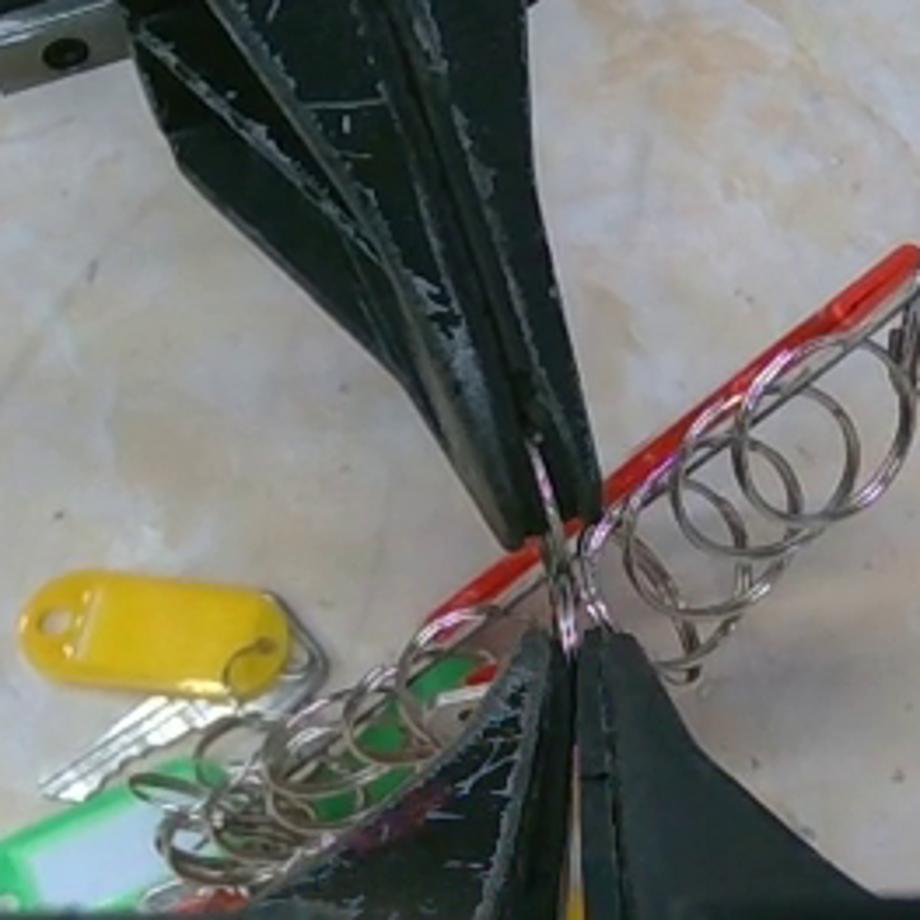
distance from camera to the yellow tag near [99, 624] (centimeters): 24.9
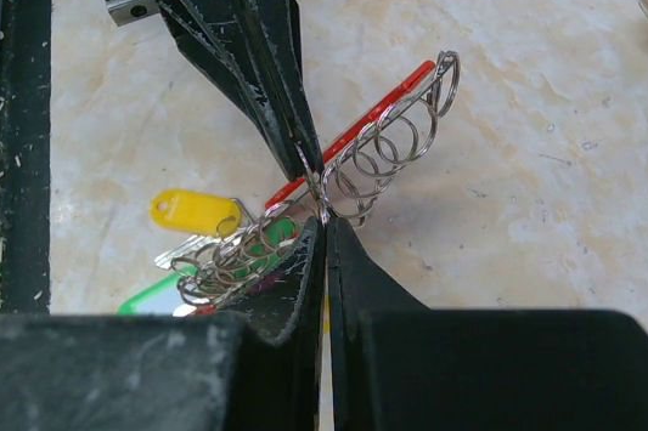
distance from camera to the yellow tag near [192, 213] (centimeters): 24.9
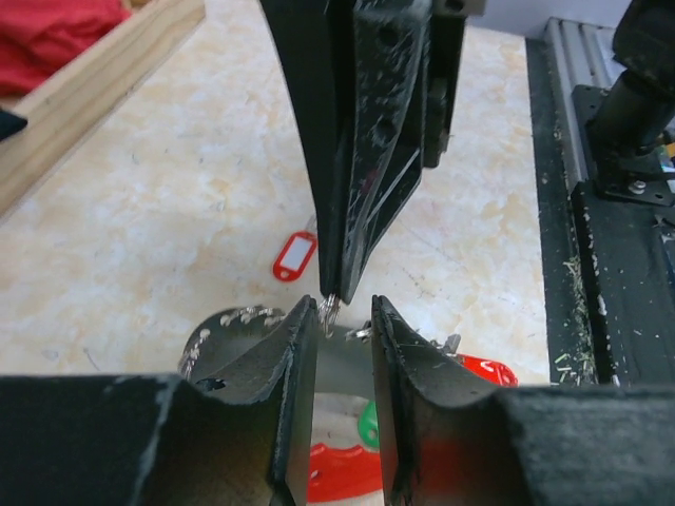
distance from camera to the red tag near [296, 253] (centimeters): 31.4
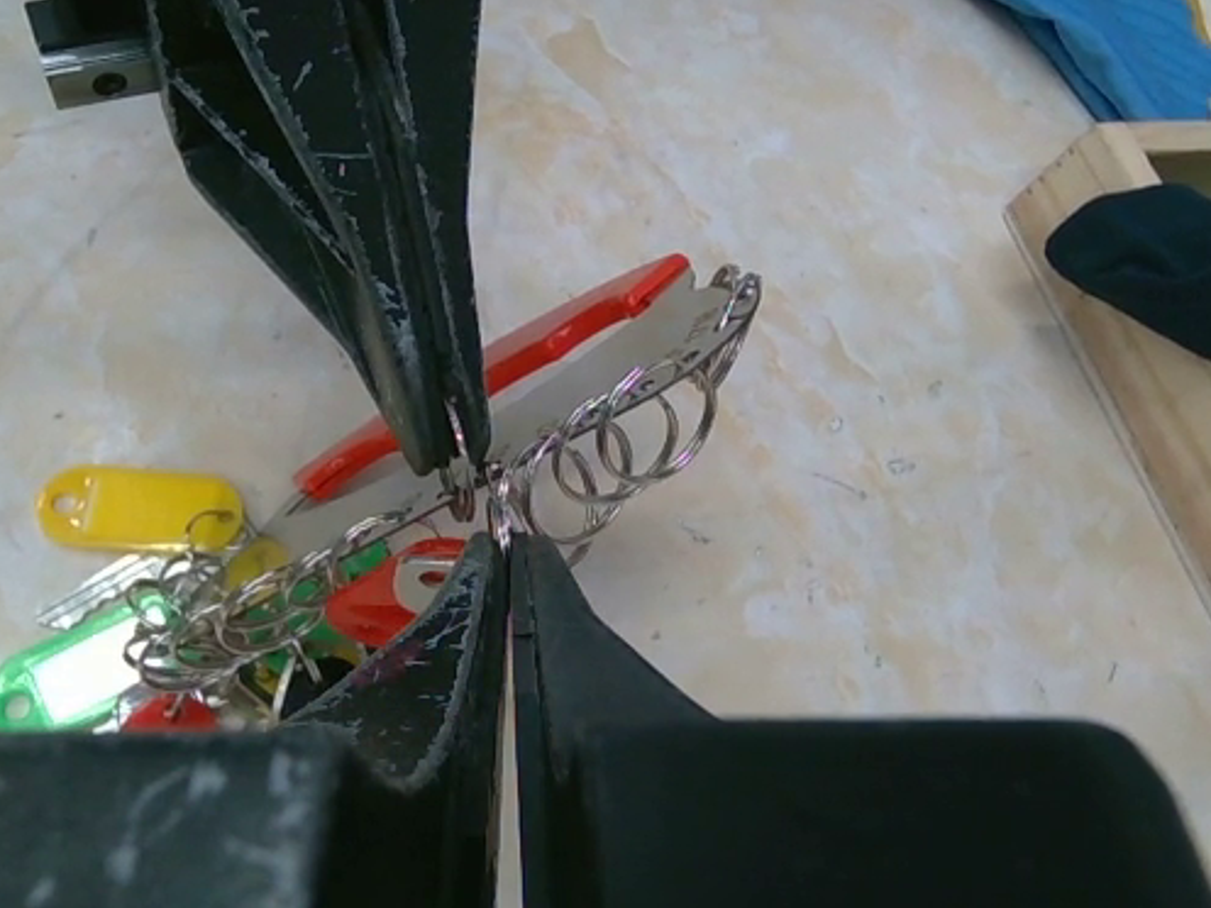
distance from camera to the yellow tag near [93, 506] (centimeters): 23.3
